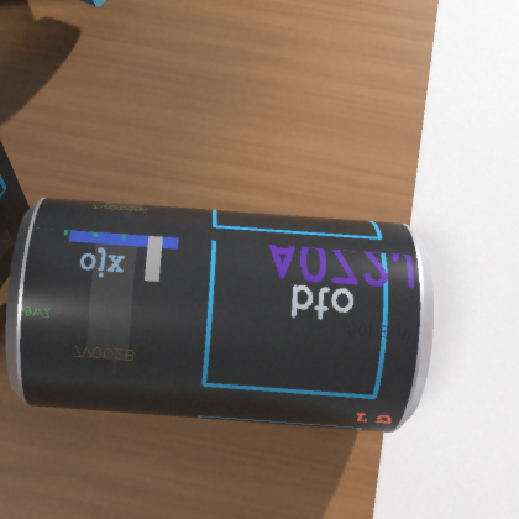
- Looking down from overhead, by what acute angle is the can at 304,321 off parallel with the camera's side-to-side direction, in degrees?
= 3
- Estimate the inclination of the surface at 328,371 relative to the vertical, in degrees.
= 52
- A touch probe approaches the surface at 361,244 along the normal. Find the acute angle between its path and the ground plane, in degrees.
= 57
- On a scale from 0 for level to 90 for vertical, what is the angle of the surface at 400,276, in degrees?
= 12
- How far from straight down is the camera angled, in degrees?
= 18
